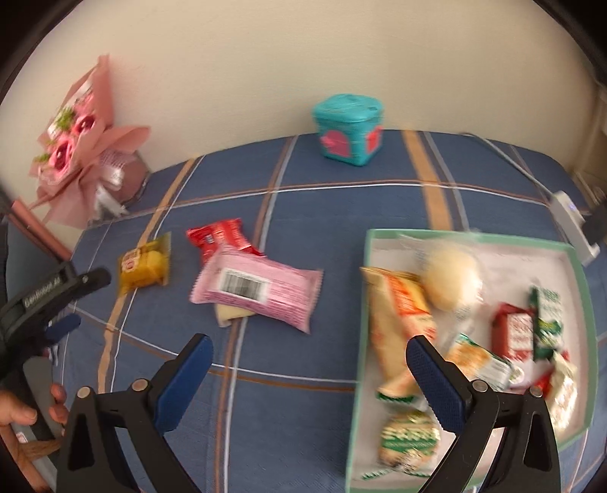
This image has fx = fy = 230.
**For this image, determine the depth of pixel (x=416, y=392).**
Pixel (x=416, y=392) sits about 5.2 inches away.

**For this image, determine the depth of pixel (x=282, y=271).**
Pixel (x=282, y=271) sits about 7.7 inches away.

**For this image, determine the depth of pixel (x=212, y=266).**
Pixel (x=212, y=266) sits about 7.3 inches away.

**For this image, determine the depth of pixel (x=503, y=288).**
Pixel (x=503, y=288) sits about 7.0 inches away.

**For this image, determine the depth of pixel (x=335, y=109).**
Pixel (x=335, y=109) sits about 9.6 inches away.

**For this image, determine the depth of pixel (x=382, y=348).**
Pixel (x=382, y=348) sits about 6.1 inches away.

